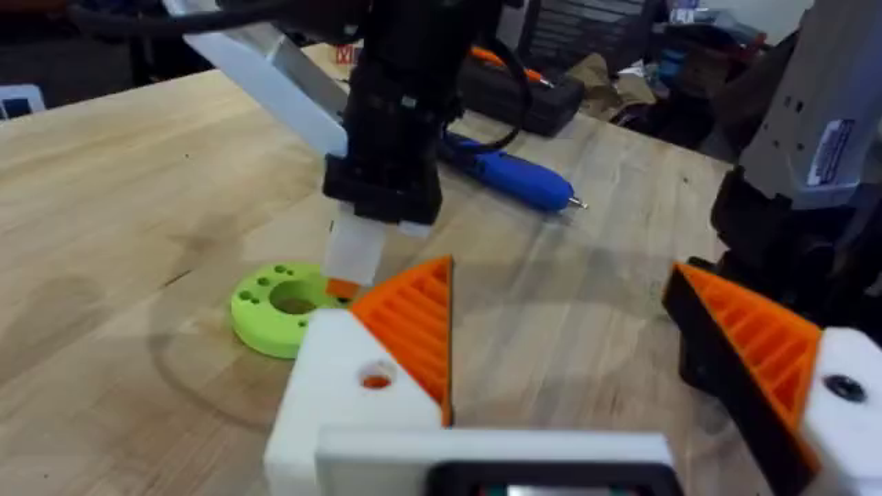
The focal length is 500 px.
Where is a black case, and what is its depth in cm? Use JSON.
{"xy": [488, 87], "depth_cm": 77.7}
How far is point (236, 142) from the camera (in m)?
0.58
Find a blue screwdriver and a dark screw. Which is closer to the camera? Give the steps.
Blue screwdriver: at (528, 181), depth ~ 56.9 cm
Dark screw: at (846, 387), depth ~ 11.3 cm
Depths: 11.3 < 56.9
Closer: dark screw
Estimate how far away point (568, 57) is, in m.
1.81
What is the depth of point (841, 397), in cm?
11.0
